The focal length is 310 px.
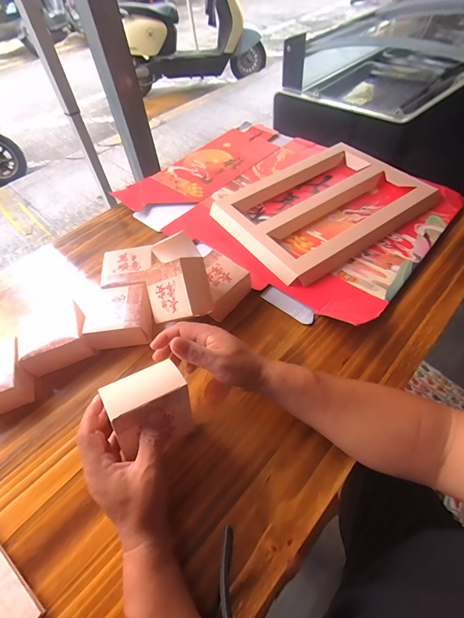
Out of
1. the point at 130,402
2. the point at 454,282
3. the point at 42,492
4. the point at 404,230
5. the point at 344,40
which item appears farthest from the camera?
the point at 344,40

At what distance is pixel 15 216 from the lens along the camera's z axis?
216.5cm

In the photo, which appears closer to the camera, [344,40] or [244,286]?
[244,286]

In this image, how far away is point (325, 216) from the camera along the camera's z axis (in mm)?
653

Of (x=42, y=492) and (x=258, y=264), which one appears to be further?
(x=258, y=264)

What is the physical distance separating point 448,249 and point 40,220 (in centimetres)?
237.4

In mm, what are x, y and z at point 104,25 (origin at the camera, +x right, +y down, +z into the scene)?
(-339, -756, 822)

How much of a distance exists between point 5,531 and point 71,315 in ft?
0.919

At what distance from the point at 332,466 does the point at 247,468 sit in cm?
10.6

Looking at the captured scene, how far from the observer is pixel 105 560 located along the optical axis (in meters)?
0.344

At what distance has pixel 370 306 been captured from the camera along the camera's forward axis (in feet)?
1.650

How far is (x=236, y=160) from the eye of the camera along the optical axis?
815 mm

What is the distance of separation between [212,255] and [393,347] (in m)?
0.326

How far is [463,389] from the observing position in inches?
46.10

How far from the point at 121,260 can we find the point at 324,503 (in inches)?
18.79

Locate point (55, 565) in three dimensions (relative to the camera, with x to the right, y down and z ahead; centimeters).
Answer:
(-19.5, 28.3, 34.1)

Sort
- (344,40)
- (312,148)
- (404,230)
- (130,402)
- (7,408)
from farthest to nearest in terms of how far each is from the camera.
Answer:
(344,40) → (312,148) → (404,230) → (7,408) → (130,402)

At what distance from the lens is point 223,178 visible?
76.5cm

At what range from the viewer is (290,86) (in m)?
1.487

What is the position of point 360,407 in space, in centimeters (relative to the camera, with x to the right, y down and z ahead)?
(14.5, 11.2, 34.9)

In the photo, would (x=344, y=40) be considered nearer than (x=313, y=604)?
No

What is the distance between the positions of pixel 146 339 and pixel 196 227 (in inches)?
11.33

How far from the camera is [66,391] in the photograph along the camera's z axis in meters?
0.470
